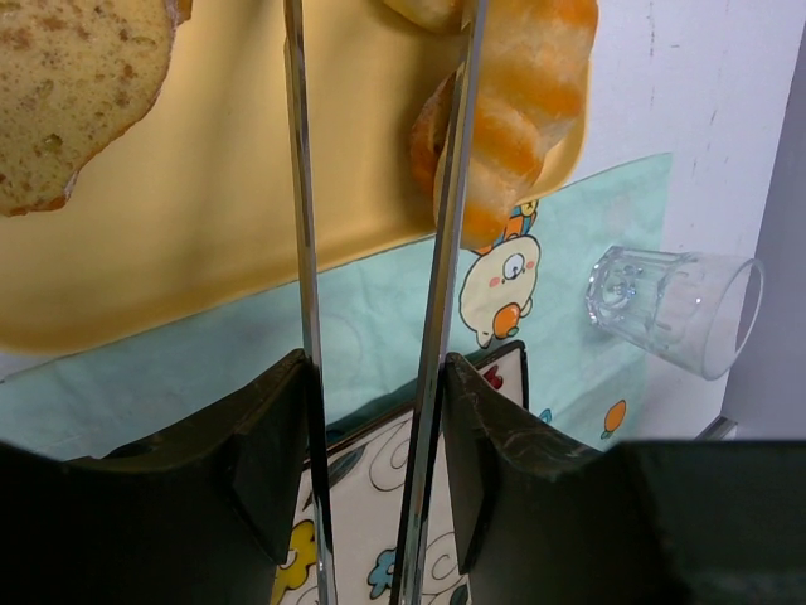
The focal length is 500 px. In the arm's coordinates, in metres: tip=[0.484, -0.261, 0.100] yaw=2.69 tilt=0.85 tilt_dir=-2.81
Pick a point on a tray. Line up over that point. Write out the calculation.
Tray: pixel (174, 227)
Going straight down, the gripper lands at: (264, 300)
Error right in the image ≈ -0.032 m
Error up in the image ≈ 0.034 m
Image right, in the arm's axes = (cos(yaw), sin(yaw)) = (cos(2.69), sin(2.69)) = (-0.900, 0.436)
Image up, in the arm's axes = (-sin(yaw), cos(yaw)) = (-0.436, -0.900)
Move = error right * image right + error up * image up = -0.032 * (-0.900, 0.436) + 0.034 * (-0.436, -0.900) = (0.014, -0.045) m
Target = tip + move = (0.484, -0.261) + (0.014, -0.045) = (0.498, -0.306) m
Distance to move = sqrt(0.014^2 + (-0.045)^2) = 0.047 m
Already lined up (within 0.02 m)? 0.047 >= 0.02, so no
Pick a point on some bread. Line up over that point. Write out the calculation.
Bread: pixel (82, 62)
Going straight down, the gripper lands at: (264, 300)
Error right in the image ≈ -0.056 m
Error up in the image ≈ 0.084 m
Image right, in the arm's axes = (cos(yaw), sin(yaw)) = (cos(2.69), sin(2.69)) = (-0.900, 0.436)
Image up, in the arm's axes = (-sin(yaw), cos(yaw)) = (-0.436, -0.900)
Move = error right * image right + error up * image up = -0.056 * (-0.900, 0.436) + 0.084 * (-0.436, -0.900) = (0.014, -0.100) m
Target = tip + move = (0.484, -0.261) + (0.014, -0.100) = (0.498, -0.361) m
Distance to move = sqrt(0.014^2 + (-0.100)^2) = 0.101 m
Already lined up (within 0.02 m)? 0.101 >= 0.02, so no
